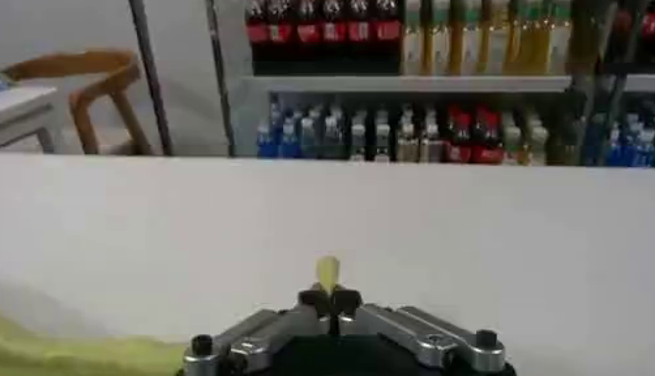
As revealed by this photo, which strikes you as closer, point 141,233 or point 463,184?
point 141,233

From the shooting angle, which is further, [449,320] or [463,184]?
[463,184]

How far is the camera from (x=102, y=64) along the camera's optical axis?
1.700 m

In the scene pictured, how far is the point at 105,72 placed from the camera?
170.5cm

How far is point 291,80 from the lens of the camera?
1236 mm

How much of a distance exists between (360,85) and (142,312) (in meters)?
0.996

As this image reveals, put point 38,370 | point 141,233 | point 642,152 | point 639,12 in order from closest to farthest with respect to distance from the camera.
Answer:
point 38,370 → point 141,233 → point 639,12 → point 642,152

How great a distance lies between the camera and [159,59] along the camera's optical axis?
1931 mm

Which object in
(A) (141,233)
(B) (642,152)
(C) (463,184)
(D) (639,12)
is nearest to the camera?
(A) (141,233)

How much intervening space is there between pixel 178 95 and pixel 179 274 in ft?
5.906

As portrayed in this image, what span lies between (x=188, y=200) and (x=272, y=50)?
0.881 meters

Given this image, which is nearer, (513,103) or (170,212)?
(170,212)

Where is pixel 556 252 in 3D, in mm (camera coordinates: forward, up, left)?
(368, -55, -195)

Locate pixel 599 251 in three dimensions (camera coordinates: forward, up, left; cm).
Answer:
(36.8, -5.4, -23.2)

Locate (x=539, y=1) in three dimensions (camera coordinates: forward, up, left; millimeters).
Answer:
(1081, 455, -520)

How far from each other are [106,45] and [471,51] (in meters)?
1.619

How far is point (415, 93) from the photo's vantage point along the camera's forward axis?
1.433m

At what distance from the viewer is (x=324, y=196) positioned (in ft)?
1.548

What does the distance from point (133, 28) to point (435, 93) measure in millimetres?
1341

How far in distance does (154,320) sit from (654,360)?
1.108 ft

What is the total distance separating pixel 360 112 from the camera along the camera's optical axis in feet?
4.586

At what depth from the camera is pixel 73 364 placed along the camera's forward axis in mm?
258

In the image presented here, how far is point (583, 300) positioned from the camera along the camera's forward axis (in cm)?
31.6
